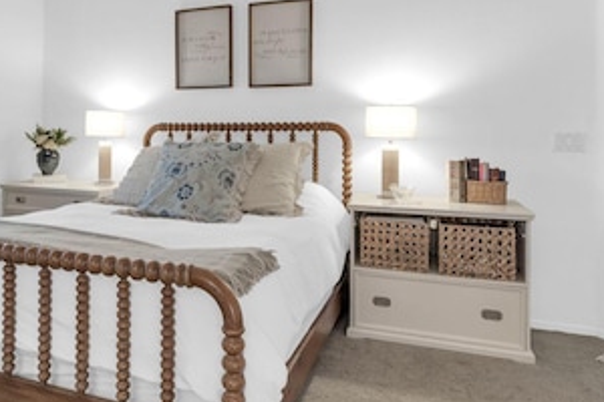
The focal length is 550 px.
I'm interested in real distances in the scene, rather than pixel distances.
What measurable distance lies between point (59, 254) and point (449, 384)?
1965 millimetres

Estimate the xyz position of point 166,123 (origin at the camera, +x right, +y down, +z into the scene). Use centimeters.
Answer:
(-109, -62, 418)

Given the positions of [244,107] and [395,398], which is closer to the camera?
[395,398]

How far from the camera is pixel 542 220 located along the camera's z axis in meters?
3.70

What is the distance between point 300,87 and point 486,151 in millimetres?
1279

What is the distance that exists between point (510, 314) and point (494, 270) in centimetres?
24

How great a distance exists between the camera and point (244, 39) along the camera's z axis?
3.97 metres

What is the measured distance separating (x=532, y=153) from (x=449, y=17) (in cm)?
100

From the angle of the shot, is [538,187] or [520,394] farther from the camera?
[538,187]

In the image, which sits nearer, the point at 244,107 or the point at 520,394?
the point at 520,394

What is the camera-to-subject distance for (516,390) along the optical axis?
2.88 metres

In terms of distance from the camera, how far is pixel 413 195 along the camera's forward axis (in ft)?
12.2

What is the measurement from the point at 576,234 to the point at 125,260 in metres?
2.91

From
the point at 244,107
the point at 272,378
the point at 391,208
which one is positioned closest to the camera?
the point at 272,378

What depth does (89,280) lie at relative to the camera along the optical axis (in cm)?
185

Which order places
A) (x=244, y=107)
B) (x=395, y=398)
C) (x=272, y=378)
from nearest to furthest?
(x=272, y=378), (x=395, y=398), (x=244, y=107)

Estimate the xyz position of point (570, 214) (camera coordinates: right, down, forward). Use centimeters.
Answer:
(157, 5, 366)

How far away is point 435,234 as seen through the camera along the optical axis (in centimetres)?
361

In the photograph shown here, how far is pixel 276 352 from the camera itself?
1893 mm

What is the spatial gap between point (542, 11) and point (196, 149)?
2.28m

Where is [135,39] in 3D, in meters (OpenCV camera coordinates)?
(-1.36, -1.33, 4.21)

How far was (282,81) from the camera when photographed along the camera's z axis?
12.9 ft

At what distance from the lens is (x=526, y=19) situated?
3549mm
